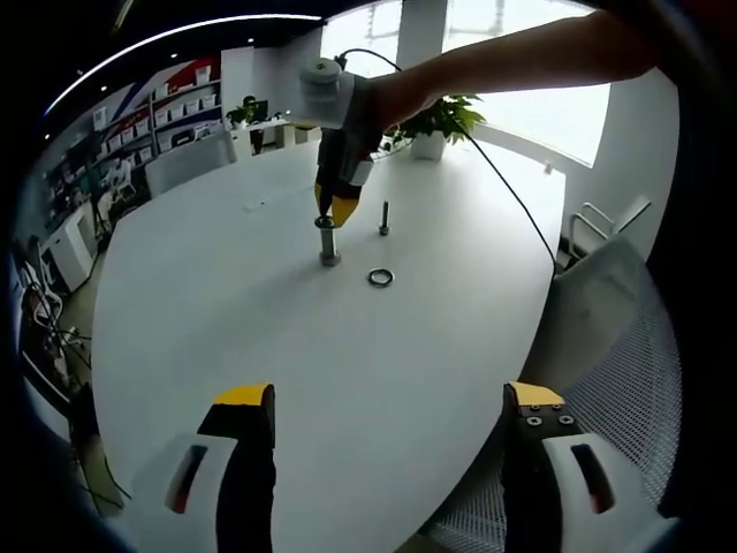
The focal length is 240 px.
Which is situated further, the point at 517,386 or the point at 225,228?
the point at 225,228

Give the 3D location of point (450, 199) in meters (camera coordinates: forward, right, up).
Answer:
(0.559, 0.169, 0.202)

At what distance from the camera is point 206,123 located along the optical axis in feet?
7.611

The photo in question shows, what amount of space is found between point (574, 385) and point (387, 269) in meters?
0.288

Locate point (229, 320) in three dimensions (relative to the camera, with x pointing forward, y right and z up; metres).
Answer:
(0.257, -0.189, -0.048)

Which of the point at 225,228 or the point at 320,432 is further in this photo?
the point at 225,228

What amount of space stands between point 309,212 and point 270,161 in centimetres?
52.9

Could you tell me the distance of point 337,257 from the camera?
1.138 ft

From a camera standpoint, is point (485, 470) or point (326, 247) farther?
point (326, 247)

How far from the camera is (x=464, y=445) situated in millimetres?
174

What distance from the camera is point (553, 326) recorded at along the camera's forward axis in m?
0.284

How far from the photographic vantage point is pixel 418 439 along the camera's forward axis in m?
0.180

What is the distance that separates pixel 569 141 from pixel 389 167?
2.074m

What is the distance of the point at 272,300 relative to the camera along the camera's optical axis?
28.8cm

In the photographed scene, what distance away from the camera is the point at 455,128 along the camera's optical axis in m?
0.721

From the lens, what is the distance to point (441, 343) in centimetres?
25.8

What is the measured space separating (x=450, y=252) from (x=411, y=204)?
0.185 meters

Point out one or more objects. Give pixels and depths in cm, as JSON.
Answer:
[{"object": "loose washer", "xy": [380, 278], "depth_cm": 33.0}, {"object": "large bolt", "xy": [329, 249], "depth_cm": 33.2}, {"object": "white table", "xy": [209, 298], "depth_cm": 27.9}]
